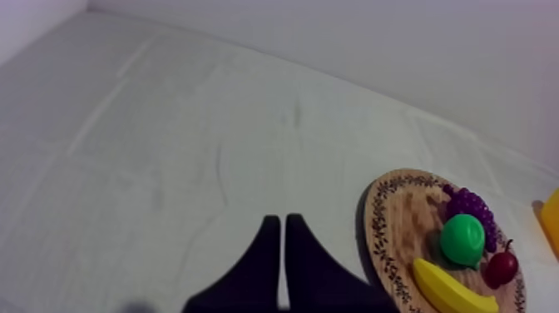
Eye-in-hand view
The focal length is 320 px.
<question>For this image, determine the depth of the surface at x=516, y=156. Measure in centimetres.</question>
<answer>72.7 cm.</answer>
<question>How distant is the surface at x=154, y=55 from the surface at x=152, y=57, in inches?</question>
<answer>0.4 in.</answer>
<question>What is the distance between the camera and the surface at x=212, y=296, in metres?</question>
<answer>0.068 m.</answer>
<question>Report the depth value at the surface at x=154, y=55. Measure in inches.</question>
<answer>21.1 in.</answer>
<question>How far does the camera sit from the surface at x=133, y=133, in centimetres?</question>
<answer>38.8 cm.</answer>
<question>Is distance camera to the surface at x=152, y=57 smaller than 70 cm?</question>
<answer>Yes.</answer>
